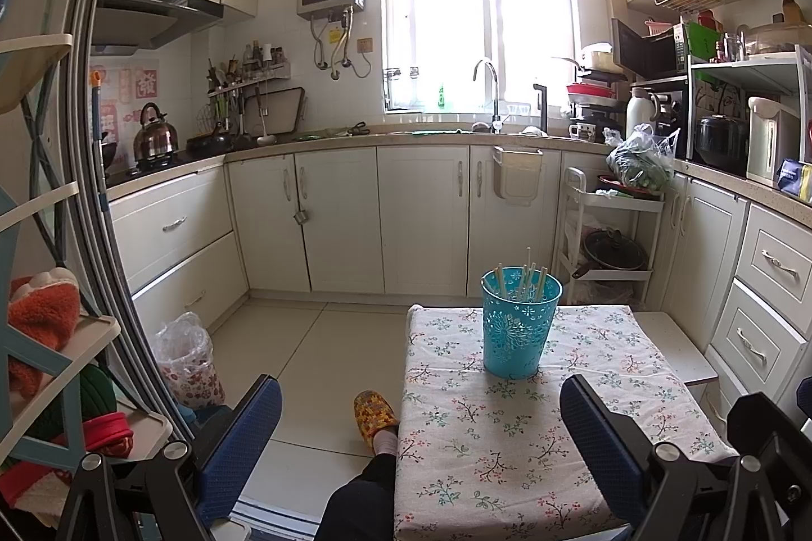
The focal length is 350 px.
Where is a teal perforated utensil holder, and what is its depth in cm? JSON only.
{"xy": [520, 323], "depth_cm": 49.8}
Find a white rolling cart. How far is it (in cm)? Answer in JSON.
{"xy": [625, 274], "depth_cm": 112.7}
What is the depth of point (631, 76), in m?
1.254
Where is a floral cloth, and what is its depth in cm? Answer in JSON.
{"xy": [523, 449], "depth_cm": 41.9}
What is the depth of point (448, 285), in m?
1.522
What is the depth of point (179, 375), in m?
0.853
